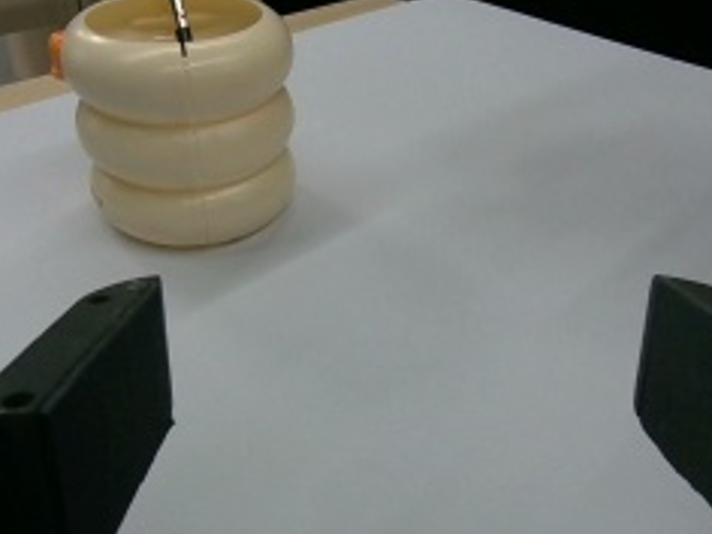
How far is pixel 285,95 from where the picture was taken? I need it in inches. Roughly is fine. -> 12 in
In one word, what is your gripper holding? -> Nothing
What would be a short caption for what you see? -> Cream ringed container on a white table
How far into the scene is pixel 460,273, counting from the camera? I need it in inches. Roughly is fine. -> 12 in
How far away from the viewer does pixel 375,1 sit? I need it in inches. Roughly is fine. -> 27 in
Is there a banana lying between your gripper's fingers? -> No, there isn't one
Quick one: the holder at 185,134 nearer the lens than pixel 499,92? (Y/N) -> Y
